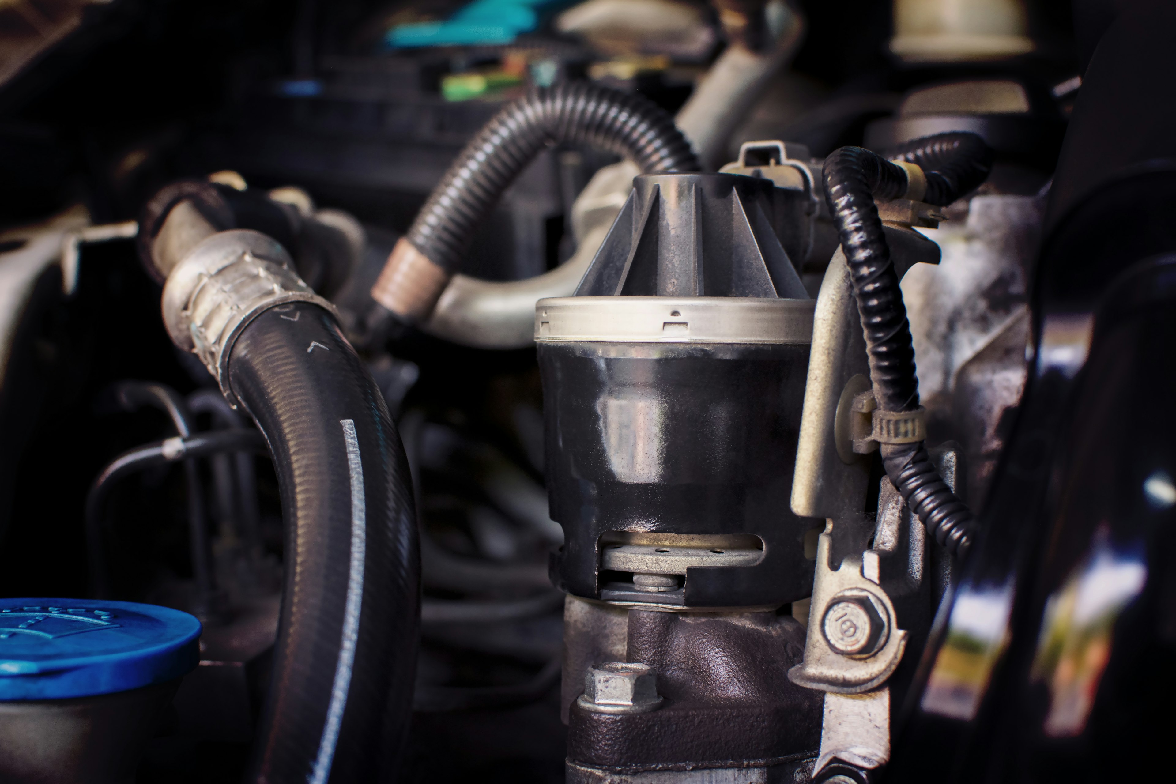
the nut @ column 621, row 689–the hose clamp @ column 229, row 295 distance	6 inches
